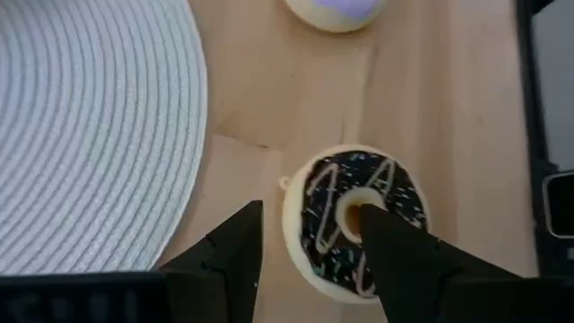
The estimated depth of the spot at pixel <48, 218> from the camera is 0.14 m.
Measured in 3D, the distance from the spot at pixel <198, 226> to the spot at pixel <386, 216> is 0.10 m.
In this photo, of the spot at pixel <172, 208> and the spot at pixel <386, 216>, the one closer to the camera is the spot at pixel <386, 216>.
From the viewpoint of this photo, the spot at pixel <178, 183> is 0.16 m away.
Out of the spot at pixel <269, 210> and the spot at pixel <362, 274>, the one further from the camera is the spot at pixel <269, 210>.
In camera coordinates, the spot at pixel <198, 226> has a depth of 0.15 m.
